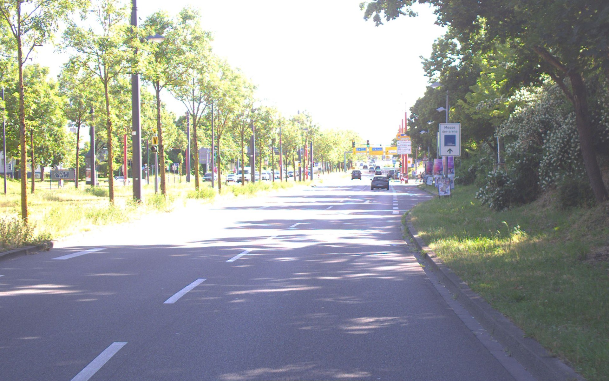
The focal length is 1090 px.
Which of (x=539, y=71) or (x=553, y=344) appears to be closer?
(x=553, y=344)

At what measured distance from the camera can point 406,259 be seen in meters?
19.7

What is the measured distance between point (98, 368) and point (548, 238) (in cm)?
1367

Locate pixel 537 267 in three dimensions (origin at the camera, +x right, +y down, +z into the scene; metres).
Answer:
(3.27, 1.12, 15.13)

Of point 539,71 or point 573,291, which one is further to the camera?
point 539,71

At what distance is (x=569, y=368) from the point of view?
25.9 ft

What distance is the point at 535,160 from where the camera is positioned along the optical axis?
32.7m

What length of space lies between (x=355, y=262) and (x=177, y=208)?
20.7 meters

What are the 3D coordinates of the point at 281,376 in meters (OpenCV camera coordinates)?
(-0.16, 1.44, 8.30)

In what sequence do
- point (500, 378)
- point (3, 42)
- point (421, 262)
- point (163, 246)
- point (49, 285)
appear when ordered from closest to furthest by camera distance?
point (500, 378)
point (49, 285)
point (421, 262)
point (163, 246)
point (3, 42)

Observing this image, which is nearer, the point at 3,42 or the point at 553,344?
the point at 553,344

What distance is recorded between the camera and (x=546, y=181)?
33.1 meters

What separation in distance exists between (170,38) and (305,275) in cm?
2256

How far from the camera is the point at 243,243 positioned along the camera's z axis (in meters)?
23.9

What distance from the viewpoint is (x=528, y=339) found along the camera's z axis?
929 cm

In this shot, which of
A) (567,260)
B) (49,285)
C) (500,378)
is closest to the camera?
(500,378)

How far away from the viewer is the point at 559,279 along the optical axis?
13.5 m

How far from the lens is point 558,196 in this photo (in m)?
29.8

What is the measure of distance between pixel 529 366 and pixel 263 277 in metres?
7.80

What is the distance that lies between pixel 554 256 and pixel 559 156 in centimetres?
1416

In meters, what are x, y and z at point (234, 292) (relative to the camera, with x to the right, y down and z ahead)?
(-0.87, 1.36, 14.03)

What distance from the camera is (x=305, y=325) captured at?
439 inches

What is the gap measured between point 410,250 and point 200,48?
75.7 ft
